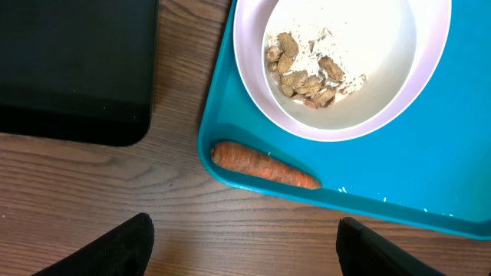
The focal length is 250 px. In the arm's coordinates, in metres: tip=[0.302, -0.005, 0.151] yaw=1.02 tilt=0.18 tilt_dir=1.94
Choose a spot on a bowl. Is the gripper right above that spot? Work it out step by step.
Bowl: at (411, 41)
Where the gripper would land: (227, 123)
Offset right in the image ≈ 0.143 m
Offset up in the image ≈ 0.077 m
Image right, in the arm's axes = (cos(yaw), sin(yaw)) = (cos(1.02), sin(1.02)) = (0.523, 0.852)
Image up, in the arm's axes = (-sin(yaw), cos(yaw)) = (-0.852, 0.523)
Move = offset right · image right + offset up · image up = 0.143 · (0.523, 0.852) + 0.077 · (-0.852, 0.523) = (0.009, 0.162) m
Target = tip + move = (0.302, -0.005) + (0.009, 0.162) = (0.311, 0.157) m
Length of the move = √(0.009² + 0.162²) = 0.162 m
Lined up (within 0.02 m)? 0.162 ≥ 0.02, so no
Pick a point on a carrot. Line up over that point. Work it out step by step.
Carrot: at (238, 158)
Where the gripper would land: (227, 123)
Offset right in the image ≈ 0.008 m
Offset up in the image ≈ -0.027 m
Image right, in the arm's axes = (cos(yaw), sin(yaw)) = (cos(1.02), sin(1.02)) = (0.523, 0.852)
Image up, in the arm's axes = (-sin(yaw), cos(yaw)) = (-0.852, 0.523)
Move = offset right · image right + offset up · image up = 0.008 · (0.523, 0.852) + (-0.027) · (-0.852, 0.523) = (0.027, -0.007) m
Target = tip + move = (0.302, -0.005) + (0.027, -0.007) = (0.329, -0.012) m
Length of the move = √(0.027² + (-0.007)²) = 0.028 m
Lined up before the move (within 0.02 m)? 0.028 ≥ 0.02, so no
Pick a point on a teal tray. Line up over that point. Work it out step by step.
Teal tray: at (411, 171)
Where the gripper would land: (227, 123)
Offset right in the image ≈ 0.213 m
Offset up in the image ≈ -0.060 m
Image right, in the arm's axes = (cos(yaw), sin(yaw)) = (cos(1.02), sin(1.02)) = (0.523, 0.852)
Image up, in the arm's axes = (-sin(yaw), cos(yaw)) = (-0.852, 0.523)
Move = offset right · image right + offset up · image up = 0.213 · (0.523, 0.852) + (-0.060) · (-0.852, 0.523) = (0.163, 0.150) m
Target = tip + move = (0.302, -0.005) + (0.163, 0.150) = (0.465, 0.145) m
Length of the move = √(0.163² + 0.150²) = 0.222 m
Lined up before the move (within 0.02 m)? 0.222 ≥ 0.02, so no
